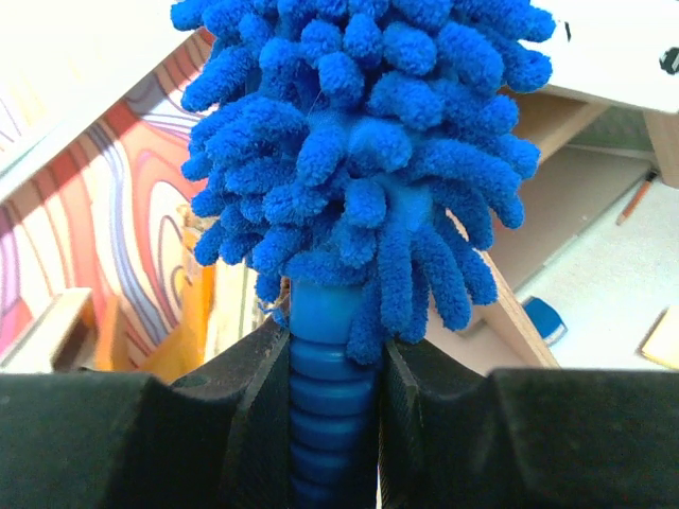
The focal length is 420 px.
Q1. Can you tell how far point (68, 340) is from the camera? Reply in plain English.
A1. That's 34.2 cm.

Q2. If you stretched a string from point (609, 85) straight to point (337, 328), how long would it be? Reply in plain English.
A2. 15.9 cm or so.

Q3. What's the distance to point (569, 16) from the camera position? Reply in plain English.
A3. About 15.5 cm.

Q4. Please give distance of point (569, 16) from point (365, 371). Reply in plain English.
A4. 15.2 cm or so.

